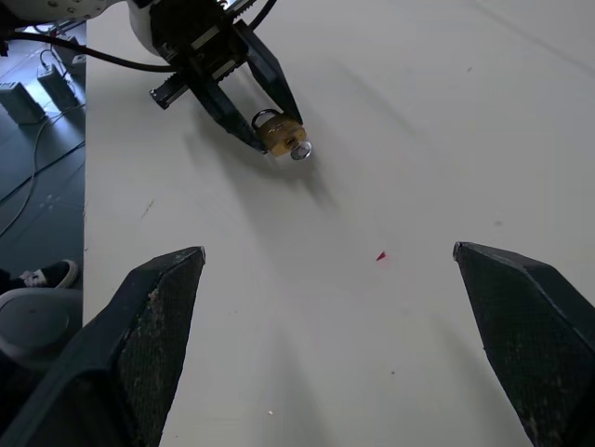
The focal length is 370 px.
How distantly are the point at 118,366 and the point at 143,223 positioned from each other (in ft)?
0.628

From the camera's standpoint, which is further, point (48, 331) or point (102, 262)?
point (48, 331)

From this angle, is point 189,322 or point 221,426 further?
point 221,426

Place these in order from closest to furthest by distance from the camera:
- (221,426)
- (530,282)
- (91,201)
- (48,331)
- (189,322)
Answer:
1. (530,282)
2. (189,322)
3. (221,426)
4. (91,201)
5. (48,331)

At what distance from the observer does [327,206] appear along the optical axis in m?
0.225

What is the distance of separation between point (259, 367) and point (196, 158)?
15.7cm

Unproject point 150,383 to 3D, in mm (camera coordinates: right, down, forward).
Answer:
(-26, 29, 66)

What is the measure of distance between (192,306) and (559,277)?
82 millimetres

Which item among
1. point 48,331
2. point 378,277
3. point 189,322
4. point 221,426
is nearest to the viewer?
point 189,322

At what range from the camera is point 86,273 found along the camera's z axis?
0.216 meters

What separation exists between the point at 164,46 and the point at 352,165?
13.5 cm

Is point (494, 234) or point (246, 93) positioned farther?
point (246, 93)

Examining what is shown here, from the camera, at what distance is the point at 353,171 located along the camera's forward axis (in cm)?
24.0

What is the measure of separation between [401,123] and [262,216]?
0.123m

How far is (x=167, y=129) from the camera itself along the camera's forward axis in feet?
0.946

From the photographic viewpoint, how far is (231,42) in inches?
9.03

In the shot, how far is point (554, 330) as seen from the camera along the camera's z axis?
64 millimetres

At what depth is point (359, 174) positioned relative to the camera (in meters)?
0.238

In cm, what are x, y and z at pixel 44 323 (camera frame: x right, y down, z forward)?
(-23.2, 9.4, 33.8)

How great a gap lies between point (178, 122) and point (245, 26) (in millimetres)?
99

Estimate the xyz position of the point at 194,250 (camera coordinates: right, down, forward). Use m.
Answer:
(-0.026, 0.007, 0.095)

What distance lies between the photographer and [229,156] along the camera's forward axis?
0.262 m

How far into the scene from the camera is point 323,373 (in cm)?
16.6
